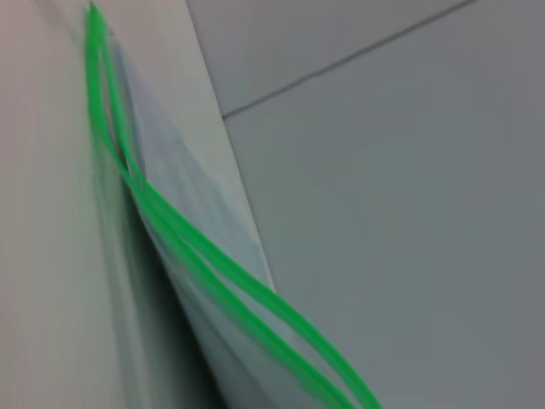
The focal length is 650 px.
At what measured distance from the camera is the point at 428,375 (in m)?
0.513

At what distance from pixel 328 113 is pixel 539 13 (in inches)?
7.07

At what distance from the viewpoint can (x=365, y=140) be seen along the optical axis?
55.8 cm

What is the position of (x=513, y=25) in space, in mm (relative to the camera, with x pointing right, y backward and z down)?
(190, -535, -141)

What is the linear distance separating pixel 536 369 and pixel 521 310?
4.3 centimetres

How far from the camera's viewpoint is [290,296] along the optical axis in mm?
554

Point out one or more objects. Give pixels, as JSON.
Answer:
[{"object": "zipper", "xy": [226, 276]}]

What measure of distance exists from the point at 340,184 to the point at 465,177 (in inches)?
3.93

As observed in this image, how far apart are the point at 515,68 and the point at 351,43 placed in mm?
133

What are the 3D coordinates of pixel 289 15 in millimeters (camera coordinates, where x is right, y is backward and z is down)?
(15, -591, -167)

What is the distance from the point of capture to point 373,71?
0.565 m

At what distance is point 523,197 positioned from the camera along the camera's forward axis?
51.4 centimetres

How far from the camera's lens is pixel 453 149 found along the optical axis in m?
0.536

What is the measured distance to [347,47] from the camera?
0.570 meters

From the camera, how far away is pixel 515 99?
52.7 cm
